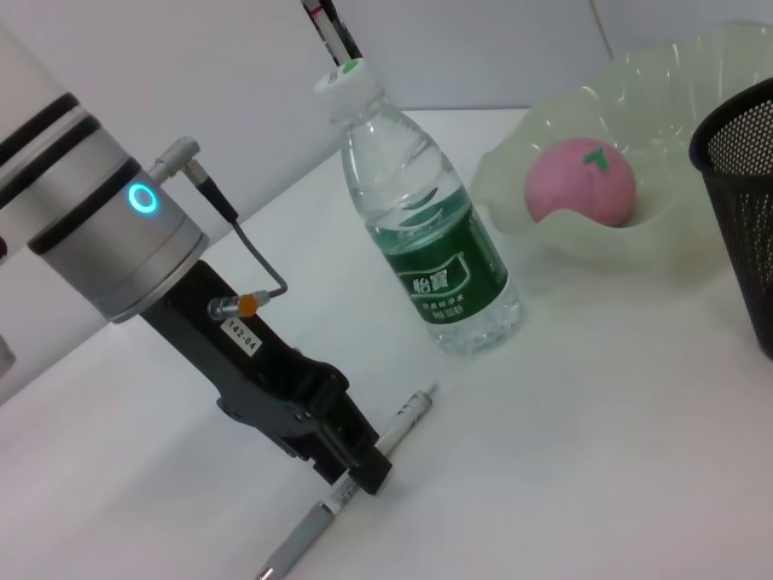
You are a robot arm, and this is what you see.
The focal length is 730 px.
Query: Before the grasp: does the bottle at pixel 429,248 fit within a 15 centimetres grip aperture? Format: JSON
Result: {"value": true}
Query: How long do you think the bottle at pixel 429,248 is? [centimetres] Format: JSON
Result: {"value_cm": 18.3}
Query: Checking: how far is the silver-grey pen at pixel 405,417 from my camera right now? [centimetres] Format: JSON
Result: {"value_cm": 42.0}
